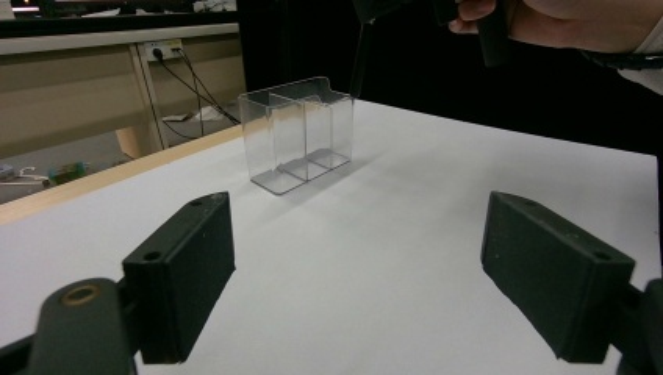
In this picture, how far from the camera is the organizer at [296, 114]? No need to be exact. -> The distance from the camera to the organizer at [296, 114] is 35 cm.
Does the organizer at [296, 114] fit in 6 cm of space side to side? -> no
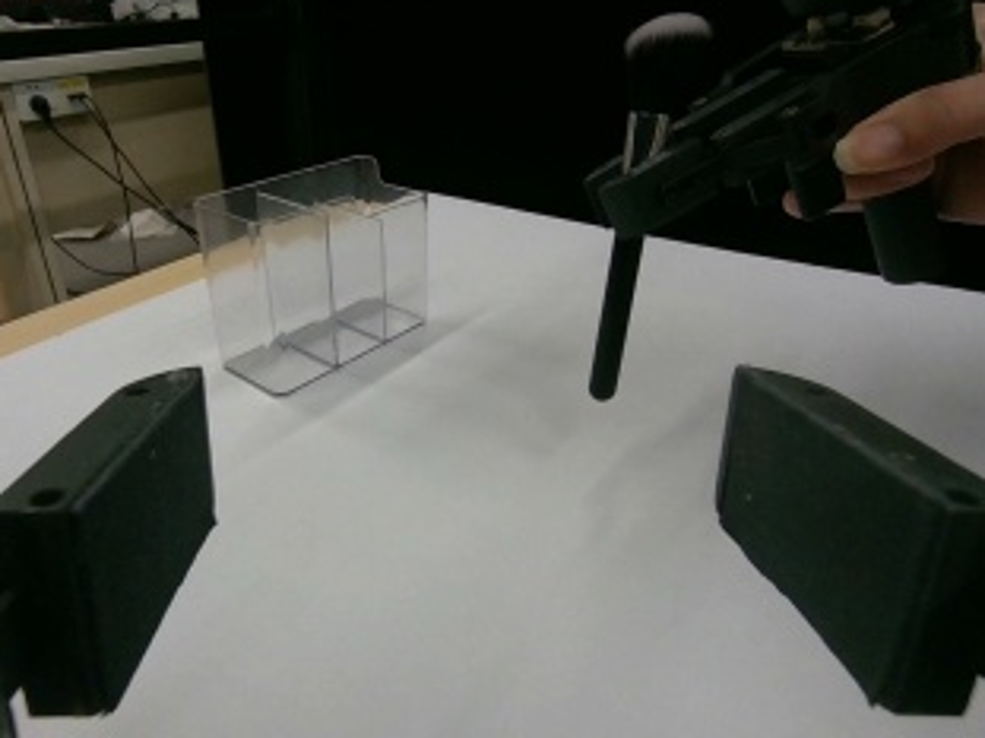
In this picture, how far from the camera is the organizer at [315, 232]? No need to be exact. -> The distance from the camera to the organizer at [315, 232] is 36 cm.
